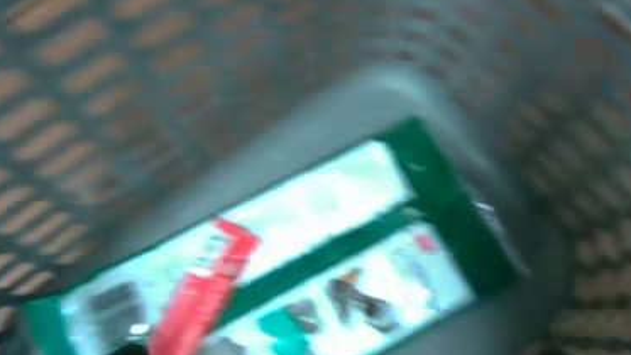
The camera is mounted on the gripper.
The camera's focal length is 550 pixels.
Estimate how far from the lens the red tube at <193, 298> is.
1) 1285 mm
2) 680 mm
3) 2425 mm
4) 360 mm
4
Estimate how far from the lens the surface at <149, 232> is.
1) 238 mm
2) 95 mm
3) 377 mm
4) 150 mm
3
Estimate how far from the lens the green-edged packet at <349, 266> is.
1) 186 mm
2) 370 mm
2
